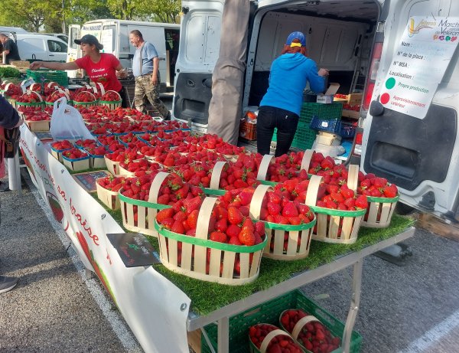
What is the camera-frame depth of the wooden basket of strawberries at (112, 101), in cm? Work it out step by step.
Edges: (100, 100), (121, 100)
Actual span across the view ≈ 32.1 cm
Span in the image = 121 - 100 = 21 px
Focal length ≈ 380 px
Depth = focal length * actual span / span in the image = 380 * 32.1 / 21 = 580.9 cm
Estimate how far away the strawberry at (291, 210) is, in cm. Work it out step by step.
Edges: (281, 212), (298, 212)
Actual span across the view ≈ 8.4 cm
Span in the image = 298 - 281 = 17 px
Depth = focal length * actual span / span in the image = 380 * 8.4 / 17 = 187.8 cm
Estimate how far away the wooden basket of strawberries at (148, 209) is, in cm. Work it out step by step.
Edges: (157, 173), (156, 237)
Actual span across the view ≈ 36.1 cm
Span in the image = sqrt((157 - 156)^2 + (237 - 173)^2) = 64 px
Depth = focal length * actual span / span in the image = 380 * 36.1 / 64 = 214.3 cm
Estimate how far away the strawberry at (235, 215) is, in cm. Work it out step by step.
Edges: (234, 206), (234, 224)
Actual span across the view ≈ 8.4 cm
Span in the image = 224 - 206 = 18 px
Depth = focal length * actual span / span in the image = 380 * 8.4 / 18 = 177.3 cm
